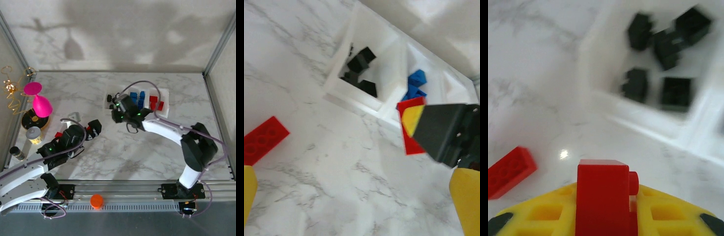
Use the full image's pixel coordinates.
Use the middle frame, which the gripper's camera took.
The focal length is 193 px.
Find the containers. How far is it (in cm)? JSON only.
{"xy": [347, 96], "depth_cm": 31.2}
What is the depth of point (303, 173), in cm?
26.1
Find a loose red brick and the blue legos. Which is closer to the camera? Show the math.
Loose red brick: at (260, 140), depth ~ 22.8 cm
Blue legos: at (415, 81), depth ~ 45.0 cm
Depths: 22.8 < 45.0
Closer to the camera: loose red brick
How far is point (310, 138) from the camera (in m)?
0.286
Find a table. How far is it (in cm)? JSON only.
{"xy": [253, 59], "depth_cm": 28.1}
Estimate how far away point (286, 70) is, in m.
0.307
